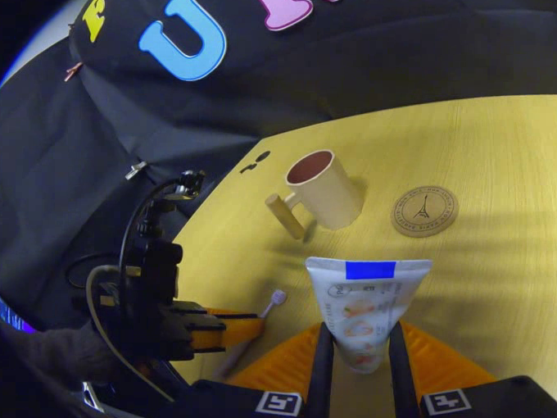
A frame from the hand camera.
With the toothpaste located at (367,303) as zero, what's the depth of the coaster located at (424,211)?
The coaster located at (424,211) sits 17.8cm further back.
So which is further, the spot at (542,340) or the cup located at (323,188)?
Looks like the cup located at (323,188).
Estimate how far from the lens the toothbrush located at (275,301) is.
Maybe 33.3cm.
Judging by depth only, is the spot at (269,279) nearer to the viewer than the spot at (530,350)?
No
Not the pixel distance, the real one: how far is the coaster located at (424,211) from the toothpaste located at (367,303)?
Approximately 23.1cm.
Taking the spot at (480,355) as the closer one, how much farther is the spot at (353,61)?
Something like 32.1cm.
